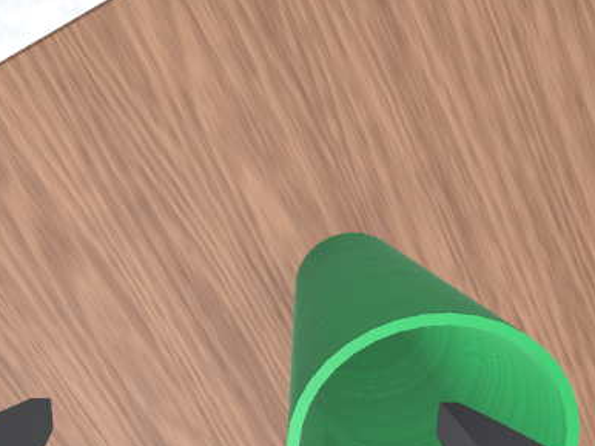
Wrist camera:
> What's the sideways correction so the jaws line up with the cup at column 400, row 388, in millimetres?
58 millimetres to the right
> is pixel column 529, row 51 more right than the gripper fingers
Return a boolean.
true
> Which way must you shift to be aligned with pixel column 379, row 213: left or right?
right
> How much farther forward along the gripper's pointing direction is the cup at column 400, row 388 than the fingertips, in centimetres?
approx. 5.6 centimetres
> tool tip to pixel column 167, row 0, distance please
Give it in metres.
approx. 0.158 metres
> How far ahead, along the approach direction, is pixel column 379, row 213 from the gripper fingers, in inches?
approx. 4.0 inches
